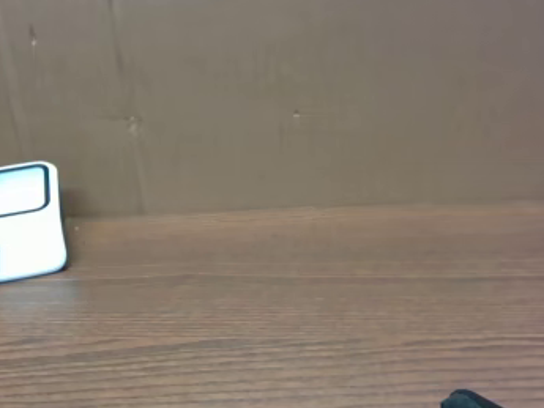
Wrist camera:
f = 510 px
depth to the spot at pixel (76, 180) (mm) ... 628
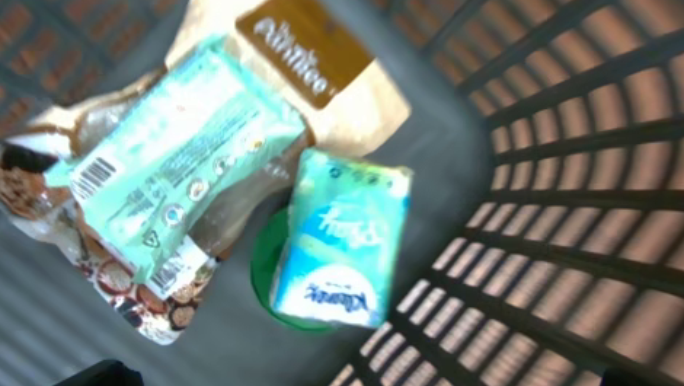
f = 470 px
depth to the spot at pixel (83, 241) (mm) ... 278
